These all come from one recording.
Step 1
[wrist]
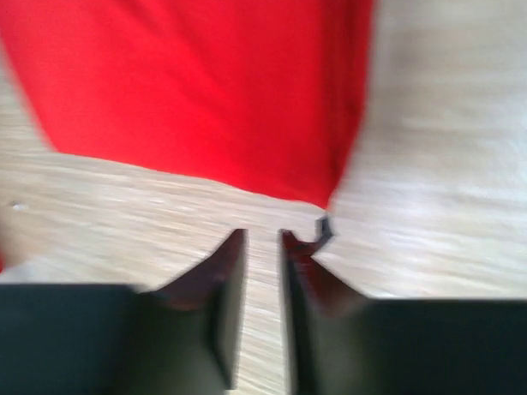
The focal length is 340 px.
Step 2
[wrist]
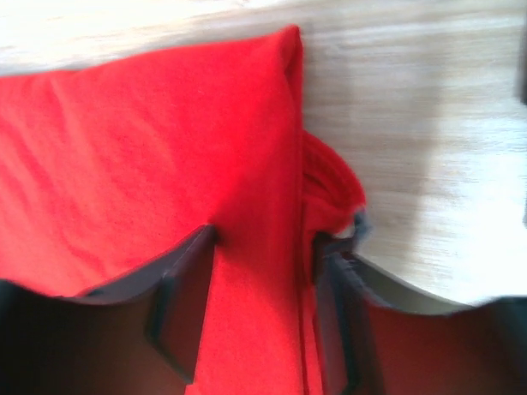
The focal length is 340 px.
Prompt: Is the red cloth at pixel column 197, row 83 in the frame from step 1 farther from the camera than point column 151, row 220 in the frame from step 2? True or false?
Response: true

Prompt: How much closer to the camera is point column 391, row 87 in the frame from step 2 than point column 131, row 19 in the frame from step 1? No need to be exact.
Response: 8 cm

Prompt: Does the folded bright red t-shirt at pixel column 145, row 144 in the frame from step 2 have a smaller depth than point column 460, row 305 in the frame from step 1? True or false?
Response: false

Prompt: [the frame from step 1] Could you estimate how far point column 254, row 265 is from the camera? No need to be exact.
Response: 26 cm

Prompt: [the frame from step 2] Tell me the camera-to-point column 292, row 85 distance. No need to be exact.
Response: 13 cm

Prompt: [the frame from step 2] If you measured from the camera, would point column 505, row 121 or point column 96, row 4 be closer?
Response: point column 505, row 121

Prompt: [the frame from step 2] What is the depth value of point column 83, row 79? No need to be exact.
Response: 16 cm

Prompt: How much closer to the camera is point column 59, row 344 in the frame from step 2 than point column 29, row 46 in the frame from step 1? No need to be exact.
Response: 19 cm

